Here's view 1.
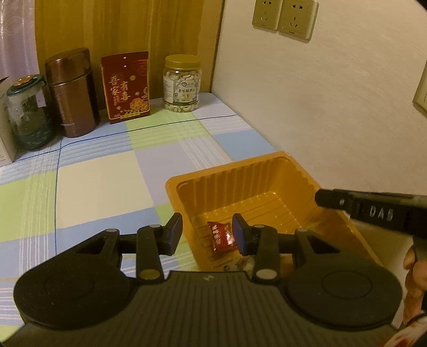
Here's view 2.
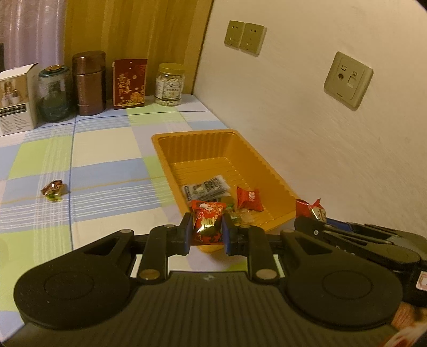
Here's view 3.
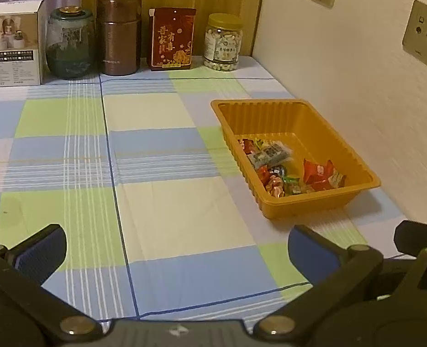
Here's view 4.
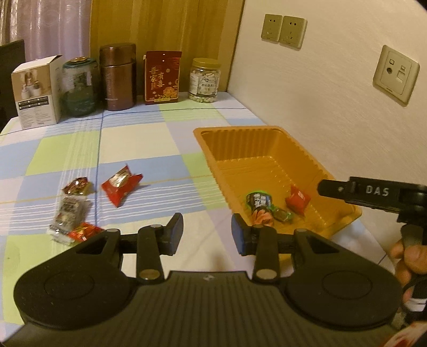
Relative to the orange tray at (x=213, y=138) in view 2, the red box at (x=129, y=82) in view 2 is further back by 8.1 cm.
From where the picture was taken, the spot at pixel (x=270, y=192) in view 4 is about 35.9 cm away.
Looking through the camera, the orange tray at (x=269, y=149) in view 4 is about 43.9 cm away.
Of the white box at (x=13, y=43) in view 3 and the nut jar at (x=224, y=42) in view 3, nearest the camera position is the white box.
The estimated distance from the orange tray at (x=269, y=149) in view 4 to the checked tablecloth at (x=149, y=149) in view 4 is 26.6 cm.
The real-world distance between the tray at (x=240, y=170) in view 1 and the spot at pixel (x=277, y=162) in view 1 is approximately 7.6 cm.
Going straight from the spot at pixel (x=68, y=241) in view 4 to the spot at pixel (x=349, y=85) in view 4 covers 56.3 cm.
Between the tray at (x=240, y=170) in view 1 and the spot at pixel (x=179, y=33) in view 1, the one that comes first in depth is the tray at (x=240, y=170) in view 1.
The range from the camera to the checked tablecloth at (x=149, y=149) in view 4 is 41.4 cm.
